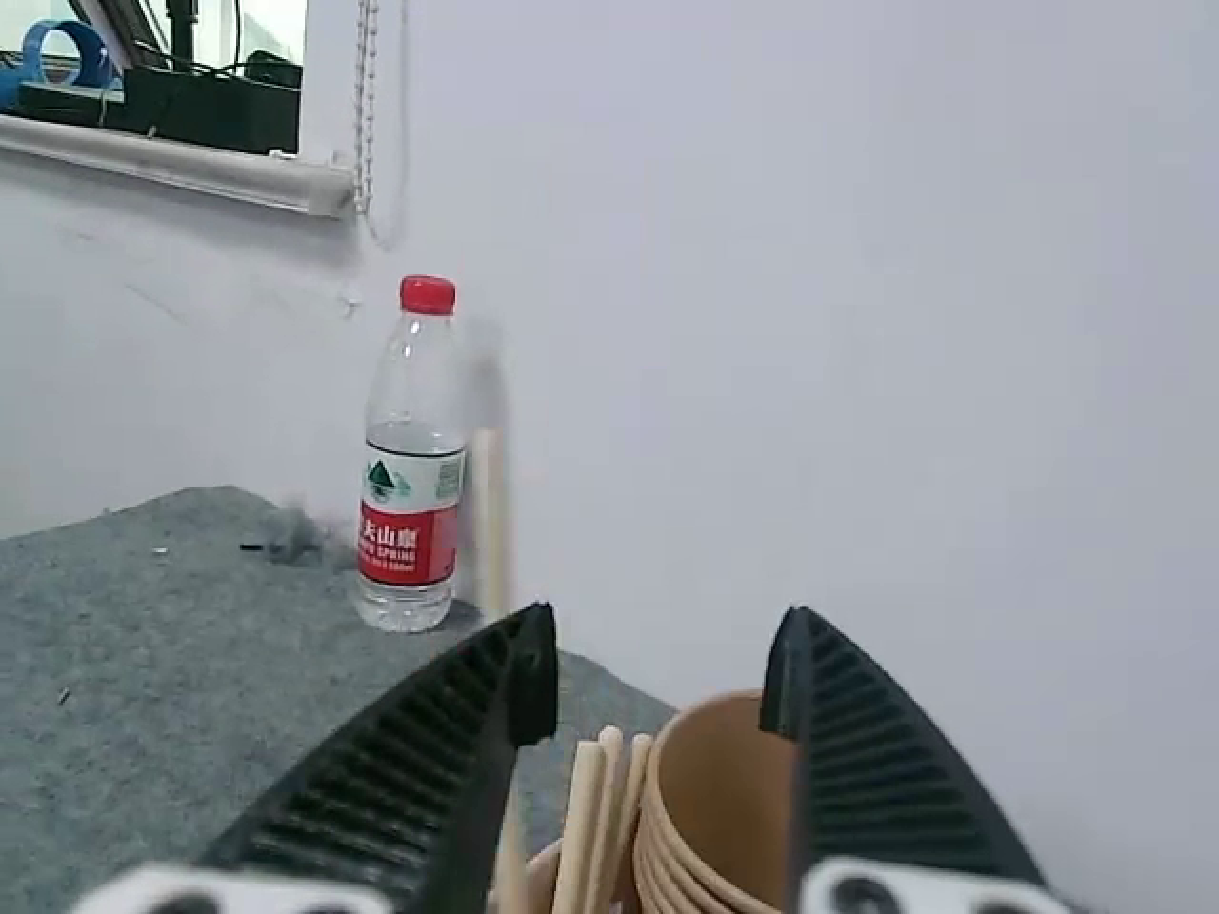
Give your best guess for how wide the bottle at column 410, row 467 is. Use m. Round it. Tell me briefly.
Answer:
Edge to edge, the bottle at column 410, row 467 spans 0.06 m.
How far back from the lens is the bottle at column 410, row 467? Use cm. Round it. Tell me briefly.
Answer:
Along the camera's viewing axis, the bottle at column 410, row 467 is 55 cm out.
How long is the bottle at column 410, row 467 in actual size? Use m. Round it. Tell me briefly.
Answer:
The length of the bottle at column 410, row 467 is about 0.23 m.
